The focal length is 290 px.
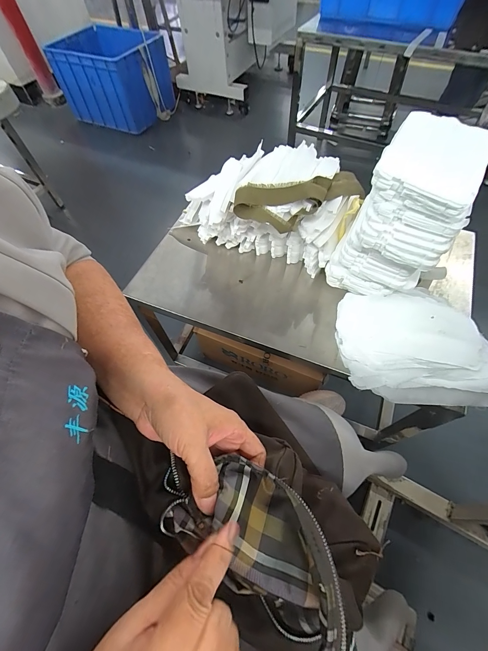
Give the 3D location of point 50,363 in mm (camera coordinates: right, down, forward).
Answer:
(-129, 26, 194)

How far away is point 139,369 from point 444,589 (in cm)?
95.5

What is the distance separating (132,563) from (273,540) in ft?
0.373

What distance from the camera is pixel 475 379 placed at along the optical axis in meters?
0.475

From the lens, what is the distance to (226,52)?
1.567 meters

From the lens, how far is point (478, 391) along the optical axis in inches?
17.93

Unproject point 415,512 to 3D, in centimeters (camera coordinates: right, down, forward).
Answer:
(48.7, 53.2, 82.8)

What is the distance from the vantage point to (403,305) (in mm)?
560

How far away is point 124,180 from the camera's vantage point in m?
1.658

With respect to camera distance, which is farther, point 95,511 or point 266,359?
point 266,359

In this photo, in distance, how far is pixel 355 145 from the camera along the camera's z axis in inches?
66.18

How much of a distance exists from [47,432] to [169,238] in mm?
628

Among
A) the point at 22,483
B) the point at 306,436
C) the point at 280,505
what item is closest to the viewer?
the point at 22,483

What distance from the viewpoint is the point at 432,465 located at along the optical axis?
94.4 cm

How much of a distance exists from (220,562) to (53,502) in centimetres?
10.9

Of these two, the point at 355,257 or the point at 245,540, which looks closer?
the point at 245,540

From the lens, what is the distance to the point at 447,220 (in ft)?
1.295

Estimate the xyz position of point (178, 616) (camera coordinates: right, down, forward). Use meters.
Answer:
(-0.036, 0.161, 0.161)

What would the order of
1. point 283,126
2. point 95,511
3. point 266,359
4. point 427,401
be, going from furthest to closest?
point 283,126
point 266,359
point 427,401
point 95,511

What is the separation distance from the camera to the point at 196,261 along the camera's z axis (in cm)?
68.7

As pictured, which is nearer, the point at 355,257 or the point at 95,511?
the point at 95,511

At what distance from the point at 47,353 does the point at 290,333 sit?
45.0cm

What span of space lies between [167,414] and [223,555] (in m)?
0.102
